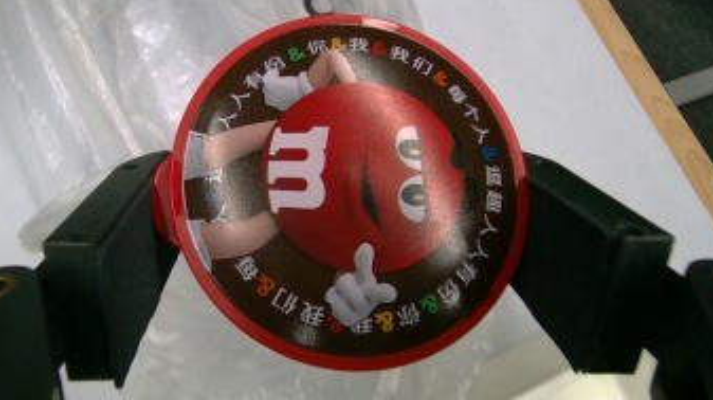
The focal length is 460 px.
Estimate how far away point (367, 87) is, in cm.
8.4
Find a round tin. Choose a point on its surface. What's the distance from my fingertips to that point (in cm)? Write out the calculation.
Where the fingertips would meet: at (329, 172), depth ≈ 11.2 cm
Round tin: at (350, 195), depth ≈ 8.1 cm
Ahead = object depth − fingertip depth = 8.1 − 11.2 = -3.1 cm
Right of the fingertips ≈ 0.1 cm
Down from the fingertips ≈ 0.2 cm
Total distance = √(ahead² + right² + down²) = √((-3.1)² + 0.1² + 0.2²) = 3.1 cm
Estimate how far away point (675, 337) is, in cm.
6.2
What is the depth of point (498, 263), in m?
0.081
